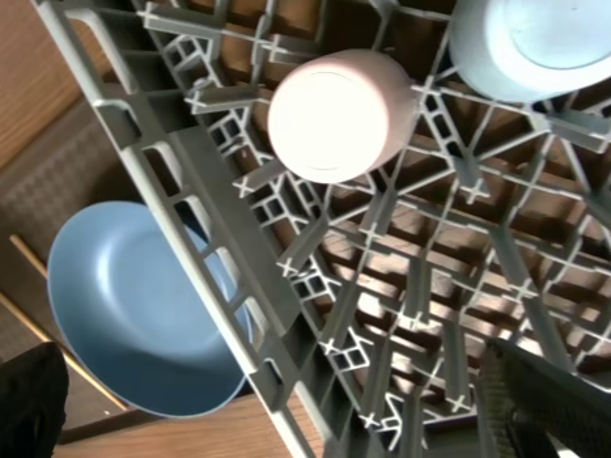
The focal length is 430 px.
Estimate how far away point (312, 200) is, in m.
0.308
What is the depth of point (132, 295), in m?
0.414
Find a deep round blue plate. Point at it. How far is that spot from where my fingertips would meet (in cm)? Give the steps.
Where the fingertips would meet: pixel (261, 376), depth ≈ 9.5 cm
Deep round blue plate: pixel (131, 314), depth ≈ 42.2 cm
Forward = object depth - fingertip depth = 42.2 - 9.5 = 32.7 cm
Right of the fingertips ≈ -13.0 cm
Down from the fingertips ≈ 5.9 cm
Distance = sqrt(forward^2 + right^2 + down^2) = sqrt(32.7^2 + (-13.0)^2 + 5.9^2) = 35.7 cm
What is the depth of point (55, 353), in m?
0.091
